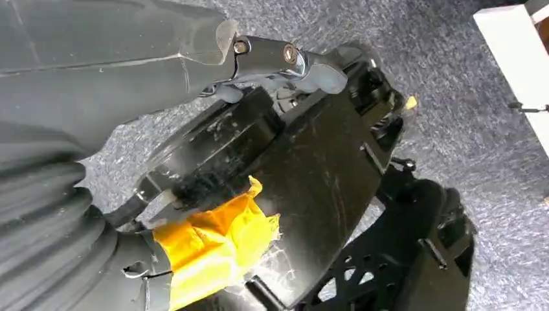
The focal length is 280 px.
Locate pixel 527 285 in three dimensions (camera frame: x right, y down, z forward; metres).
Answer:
(0.696, 0.351, 0.764)

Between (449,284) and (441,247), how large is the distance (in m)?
0.035

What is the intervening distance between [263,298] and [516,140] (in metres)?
0.694

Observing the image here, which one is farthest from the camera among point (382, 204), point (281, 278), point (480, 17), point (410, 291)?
point (480, 17)

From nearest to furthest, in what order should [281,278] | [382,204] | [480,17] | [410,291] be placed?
[281,278]
[410,291]
[382,204]
[480,17]

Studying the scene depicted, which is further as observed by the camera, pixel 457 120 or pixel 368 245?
pixel 457 120

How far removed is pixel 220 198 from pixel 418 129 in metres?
0.609

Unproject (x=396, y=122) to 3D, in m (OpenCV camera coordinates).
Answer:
(0.124, -0.036, 0.283)

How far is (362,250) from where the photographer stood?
0.310 m

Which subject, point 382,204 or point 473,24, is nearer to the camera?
point 382,204

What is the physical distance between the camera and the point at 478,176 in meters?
0.661

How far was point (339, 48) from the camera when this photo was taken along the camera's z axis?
0.596 meters

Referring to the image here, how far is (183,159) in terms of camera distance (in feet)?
0.553

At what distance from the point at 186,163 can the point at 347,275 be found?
0.232 metres

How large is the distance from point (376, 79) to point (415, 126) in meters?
0.441

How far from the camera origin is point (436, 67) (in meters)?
0.580

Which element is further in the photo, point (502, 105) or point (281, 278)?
point (502, 105)

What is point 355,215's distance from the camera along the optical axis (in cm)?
21.4

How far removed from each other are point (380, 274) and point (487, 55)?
526mm

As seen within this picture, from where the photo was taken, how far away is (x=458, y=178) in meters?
0.675

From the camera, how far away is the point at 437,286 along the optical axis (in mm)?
263

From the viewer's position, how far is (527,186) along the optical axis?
25.30 inches

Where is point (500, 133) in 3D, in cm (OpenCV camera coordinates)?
(49.3, -5.3, 60.5)
